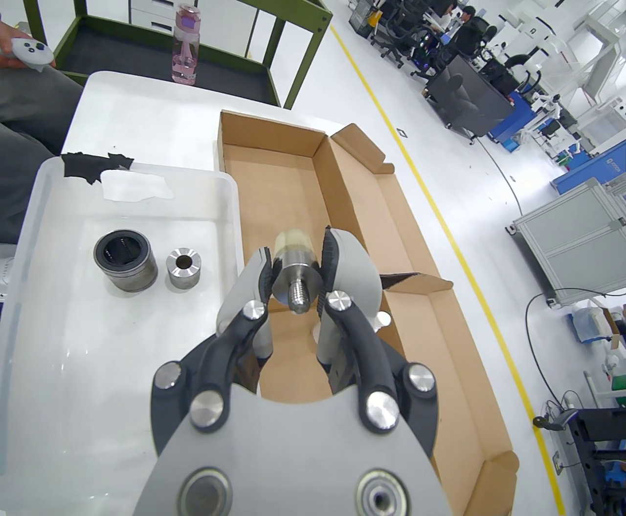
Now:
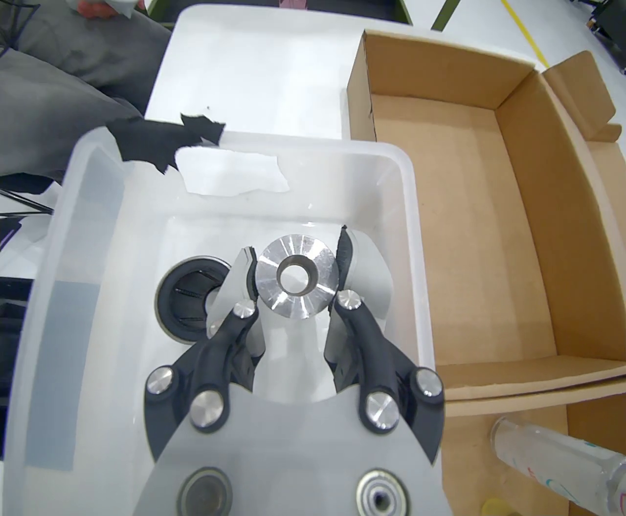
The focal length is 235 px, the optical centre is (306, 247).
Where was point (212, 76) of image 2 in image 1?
[117, 126]
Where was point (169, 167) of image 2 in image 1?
[96, 181]
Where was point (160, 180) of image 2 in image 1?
[84, 191]
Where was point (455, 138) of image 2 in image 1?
[286, 173]
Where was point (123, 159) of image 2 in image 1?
[65, 175]
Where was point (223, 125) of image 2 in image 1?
[132, 159]
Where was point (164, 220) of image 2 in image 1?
[81, 220]
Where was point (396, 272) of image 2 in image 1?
[229, 230]
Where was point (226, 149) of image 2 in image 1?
[133, 171]
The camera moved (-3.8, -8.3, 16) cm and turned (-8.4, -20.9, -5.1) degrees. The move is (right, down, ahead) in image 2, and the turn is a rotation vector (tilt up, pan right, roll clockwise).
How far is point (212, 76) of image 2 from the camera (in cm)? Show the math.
In image 1: (117, 126)
Lens distortion: too large to triangulate
Depth by eye ≈ 27.6 cm
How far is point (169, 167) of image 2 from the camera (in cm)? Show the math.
In image 1: (96, 181)
Lens distortion: too large to triangulate
Depth by eye ≈ 15.6 cm
